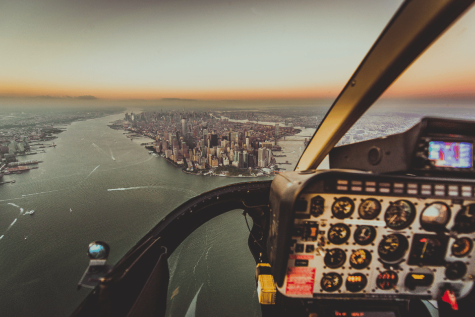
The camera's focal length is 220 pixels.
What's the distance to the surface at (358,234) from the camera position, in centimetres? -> 44.9 centimetres
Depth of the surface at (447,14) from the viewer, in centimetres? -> 33.8 centimetres
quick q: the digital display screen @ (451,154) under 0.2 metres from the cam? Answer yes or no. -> No
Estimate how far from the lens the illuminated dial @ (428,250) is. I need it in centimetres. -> 46.4 centimetres
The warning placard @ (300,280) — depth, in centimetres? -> 45.5 centimetres
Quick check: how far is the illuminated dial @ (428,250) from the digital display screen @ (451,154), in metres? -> 0.217 metres
